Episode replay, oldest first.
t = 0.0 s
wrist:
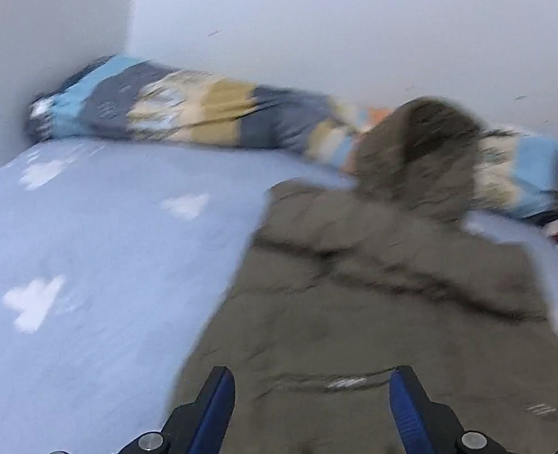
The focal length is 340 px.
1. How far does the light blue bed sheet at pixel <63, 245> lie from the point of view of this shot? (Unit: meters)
0.435 m
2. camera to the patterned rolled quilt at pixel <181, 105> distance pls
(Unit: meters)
0.799 m
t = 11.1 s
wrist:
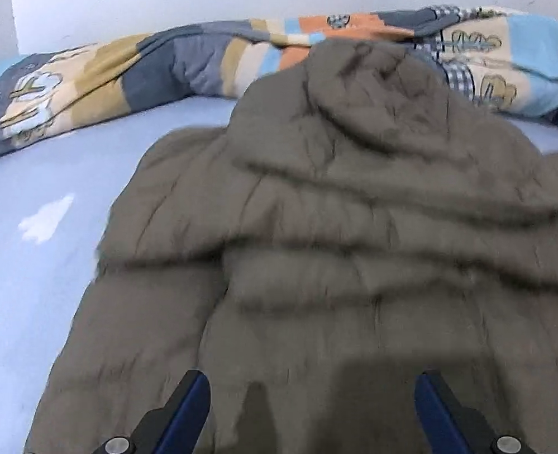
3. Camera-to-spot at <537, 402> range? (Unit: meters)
0.131 m
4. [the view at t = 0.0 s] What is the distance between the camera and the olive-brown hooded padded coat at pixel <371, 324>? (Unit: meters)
0.353 m
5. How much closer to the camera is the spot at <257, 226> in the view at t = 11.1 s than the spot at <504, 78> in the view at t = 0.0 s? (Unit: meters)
0.806 m
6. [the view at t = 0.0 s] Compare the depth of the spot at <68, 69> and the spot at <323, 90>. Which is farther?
the spot at <323, 90>
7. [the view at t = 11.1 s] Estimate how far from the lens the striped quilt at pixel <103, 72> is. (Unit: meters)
0.508 m
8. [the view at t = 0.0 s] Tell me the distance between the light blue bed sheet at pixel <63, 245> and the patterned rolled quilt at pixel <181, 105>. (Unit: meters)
0.490 m
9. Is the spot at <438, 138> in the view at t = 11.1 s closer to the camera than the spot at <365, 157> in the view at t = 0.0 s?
yes
